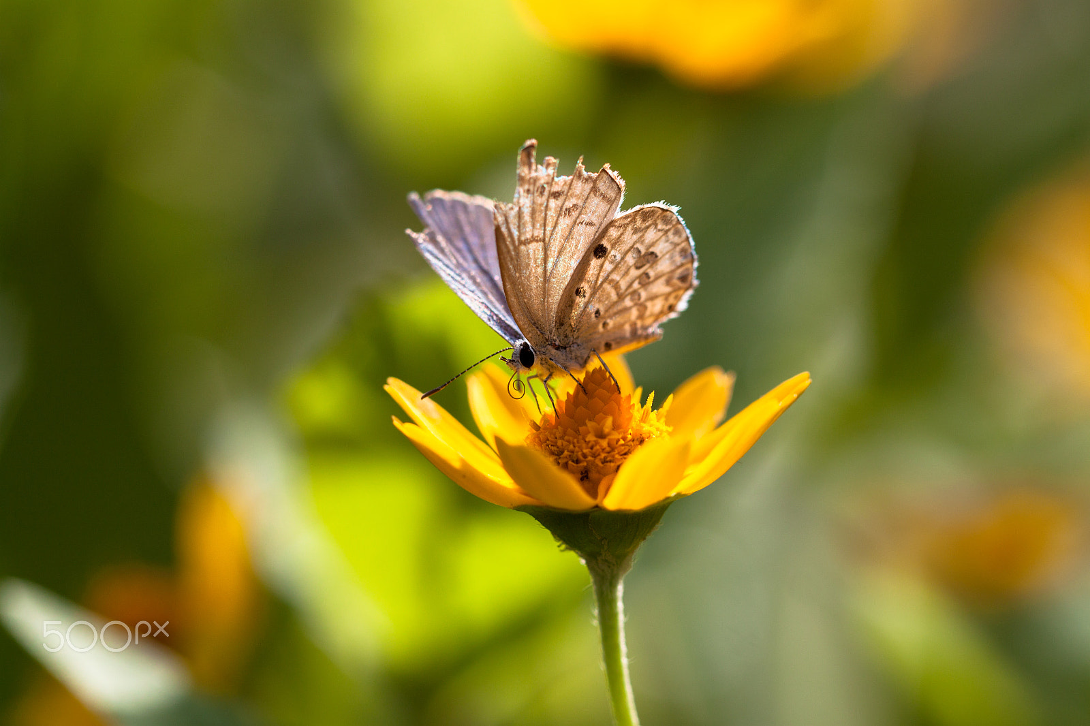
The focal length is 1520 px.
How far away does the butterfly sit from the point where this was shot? 136 mm
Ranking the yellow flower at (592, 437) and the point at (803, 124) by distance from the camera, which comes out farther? the point at (803, 124)
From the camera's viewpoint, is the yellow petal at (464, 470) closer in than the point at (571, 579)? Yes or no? yes
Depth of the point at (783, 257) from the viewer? 172 mm
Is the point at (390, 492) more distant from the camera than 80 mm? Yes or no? yes
